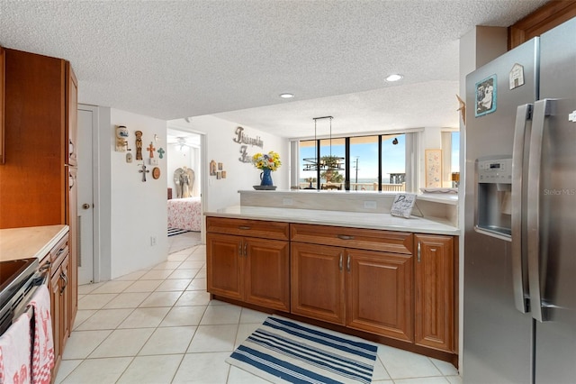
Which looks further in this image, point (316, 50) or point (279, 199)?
point (279, 199)

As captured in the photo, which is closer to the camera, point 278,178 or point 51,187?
point 51,187

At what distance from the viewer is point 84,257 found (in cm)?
308

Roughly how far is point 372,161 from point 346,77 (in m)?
5.09

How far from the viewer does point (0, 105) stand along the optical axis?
1720 mm

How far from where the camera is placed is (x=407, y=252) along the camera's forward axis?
1794 mm

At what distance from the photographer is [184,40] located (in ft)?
5.47

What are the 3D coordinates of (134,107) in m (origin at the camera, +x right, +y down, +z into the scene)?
(-1.82, -1.00, 3.17)

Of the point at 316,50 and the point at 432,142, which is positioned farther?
the point at 432,142

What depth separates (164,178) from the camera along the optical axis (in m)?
3.89

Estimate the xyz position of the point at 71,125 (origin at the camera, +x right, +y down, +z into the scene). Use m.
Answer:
(-1.63, -0.50, 2.02)

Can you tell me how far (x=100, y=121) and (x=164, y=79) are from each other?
139cm

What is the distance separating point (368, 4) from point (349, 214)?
1.65m

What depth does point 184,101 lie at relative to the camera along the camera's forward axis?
293 centimetres

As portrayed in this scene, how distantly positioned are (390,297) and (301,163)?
619cm

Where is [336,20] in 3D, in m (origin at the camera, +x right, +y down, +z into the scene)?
(0.27, -0.95, 1.48)

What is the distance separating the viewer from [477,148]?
134 cm

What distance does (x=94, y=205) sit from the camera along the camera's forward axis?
313 centimetres

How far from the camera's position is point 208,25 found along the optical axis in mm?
1521

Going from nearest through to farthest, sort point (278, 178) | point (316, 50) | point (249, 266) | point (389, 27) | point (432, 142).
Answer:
point (389, 27)
point (316, 50)
point (249, 266)
point (432, 142)
point (278, 178)

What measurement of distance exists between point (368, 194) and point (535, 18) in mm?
1624

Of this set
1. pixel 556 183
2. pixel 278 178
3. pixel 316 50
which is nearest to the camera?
pixel 556 183

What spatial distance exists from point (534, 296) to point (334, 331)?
143cm
